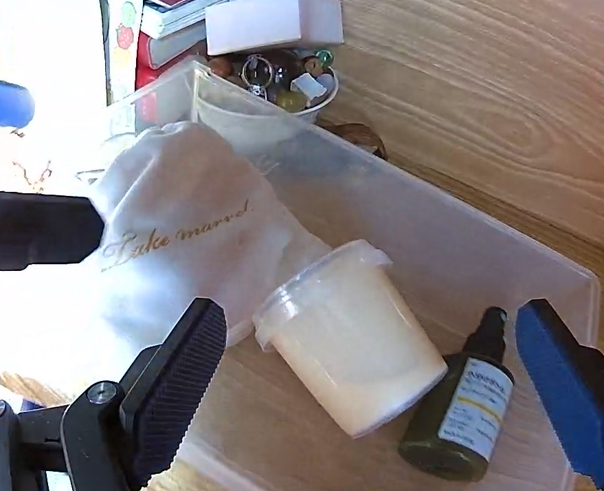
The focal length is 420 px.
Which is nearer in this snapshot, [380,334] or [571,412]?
[571,412]

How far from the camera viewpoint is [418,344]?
15.8 centimetres

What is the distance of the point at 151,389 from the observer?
8.0 centimetres

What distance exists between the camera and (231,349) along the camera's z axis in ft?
0.687

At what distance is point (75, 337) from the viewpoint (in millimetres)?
195

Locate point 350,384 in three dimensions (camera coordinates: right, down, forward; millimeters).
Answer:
(17, 54, 157)

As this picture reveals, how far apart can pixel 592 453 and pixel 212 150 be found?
0.167 m

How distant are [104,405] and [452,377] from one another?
0.145 meters

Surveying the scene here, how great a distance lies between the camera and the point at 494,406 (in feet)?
0.521

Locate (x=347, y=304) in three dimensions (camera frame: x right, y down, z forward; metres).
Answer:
(0.017, 0.022, 0.157)

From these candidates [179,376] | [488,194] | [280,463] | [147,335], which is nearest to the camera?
[179,376]

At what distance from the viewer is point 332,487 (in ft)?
0.560

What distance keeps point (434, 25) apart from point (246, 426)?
0.267 meters

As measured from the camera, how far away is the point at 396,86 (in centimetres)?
29.0

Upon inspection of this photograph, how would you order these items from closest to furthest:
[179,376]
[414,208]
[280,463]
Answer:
1. [179,376]
2. [280,463]
3. [414,208]

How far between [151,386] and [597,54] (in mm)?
293

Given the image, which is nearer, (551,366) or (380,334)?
(551,366)

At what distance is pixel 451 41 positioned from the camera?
25.0 centimetres

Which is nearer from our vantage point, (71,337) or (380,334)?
(380,334)

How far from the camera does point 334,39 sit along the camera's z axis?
0.885 feet

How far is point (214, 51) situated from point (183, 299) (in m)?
0.175

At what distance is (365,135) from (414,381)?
0.675ft

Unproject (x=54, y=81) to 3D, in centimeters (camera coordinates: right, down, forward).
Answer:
(-20.1, -11.9, 27.5)
